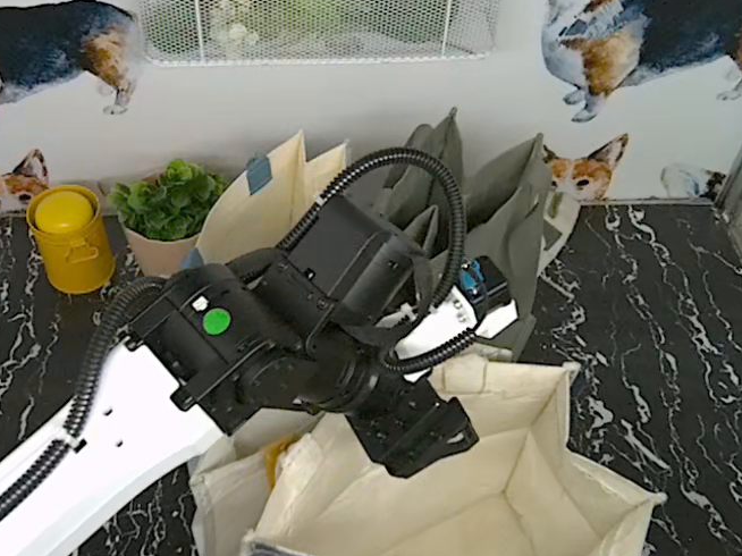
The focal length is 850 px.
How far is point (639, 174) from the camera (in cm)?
125.4
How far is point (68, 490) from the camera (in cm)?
42.3
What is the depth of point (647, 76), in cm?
112.0
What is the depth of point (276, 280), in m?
0.500
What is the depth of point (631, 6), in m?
1.045
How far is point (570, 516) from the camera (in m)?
0.771
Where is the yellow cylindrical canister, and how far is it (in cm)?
(75, 247), 108.1 cm
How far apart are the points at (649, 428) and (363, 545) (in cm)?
40.6
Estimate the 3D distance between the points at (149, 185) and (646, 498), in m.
0.664
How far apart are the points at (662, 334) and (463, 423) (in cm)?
64.8
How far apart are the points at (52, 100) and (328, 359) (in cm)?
75.2
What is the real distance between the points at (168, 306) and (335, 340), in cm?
11.6
